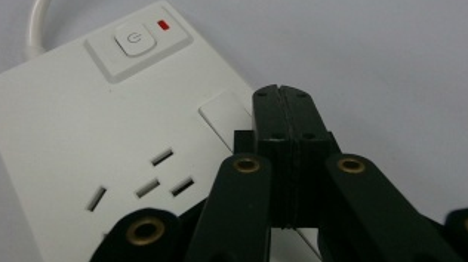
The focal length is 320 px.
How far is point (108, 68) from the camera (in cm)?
12.6
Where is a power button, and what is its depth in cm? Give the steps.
Location: (135, 40)
Endpoints: (122, 47), (146, 29)
Size in the image = √((146 - 122)² + (47 - 29)²) = 30 px
Actual size ≈ 1.2 cm
Distance = focal length × actual size / size in the image = 320 × 1.2 / 30 = 12.8 cm
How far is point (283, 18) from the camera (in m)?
0.181
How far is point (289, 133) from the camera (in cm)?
7.7
